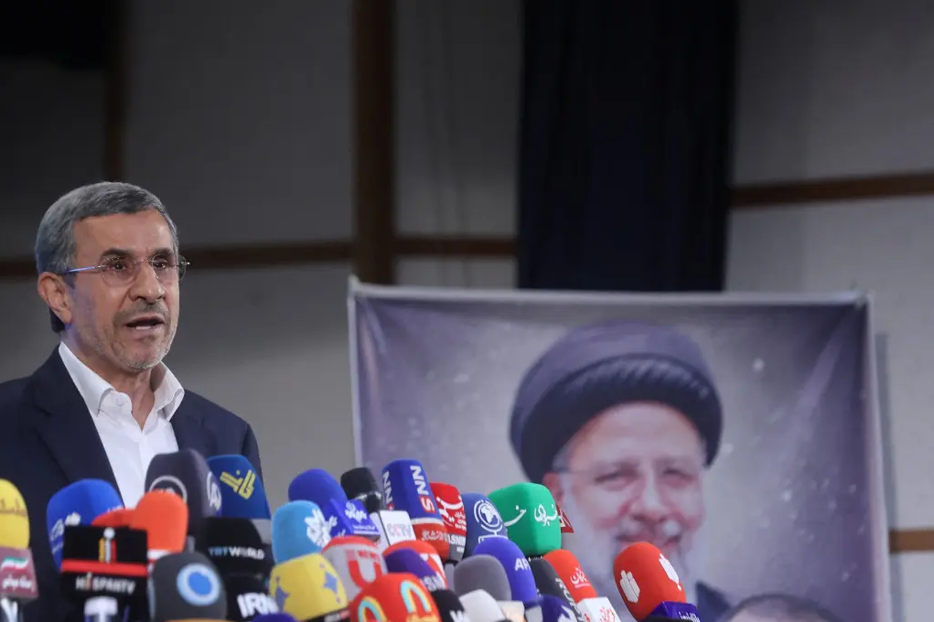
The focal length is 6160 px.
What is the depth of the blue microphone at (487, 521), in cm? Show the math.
Opposite edges: (471, 492), (471, 555)
True size across the view: about 6.9 cm
Size in the image = 555 - 492 = 63 px
Distance from the camera = focal length * true size / size in the image = 6160 * 6.9 / 63 = 674.7 cm
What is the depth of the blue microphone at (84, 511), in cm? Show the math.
Opposite edges: (51, 552), (116, 489)
True size across the view: about 9.4 cm
Size in the image = sqrt((116 - 51)^2 + (552 - 489)^2) = 91 px
Distance from the camera = focal length * true size / size in the image = 6160 * 9.4 / 91 = 636.3 cm
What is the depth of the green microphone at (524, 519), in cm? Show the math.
Opposite edges: (513, 484), (548, 552)
True size across the view: about 8.4 cm
Size in the image = sqrt((548 - 513)^2 + (552 - 484)^2) = 76 px
Distance from the camera = focal length * true size / size in the image = 6160 * 8.4 / 76 = 680.8 cm
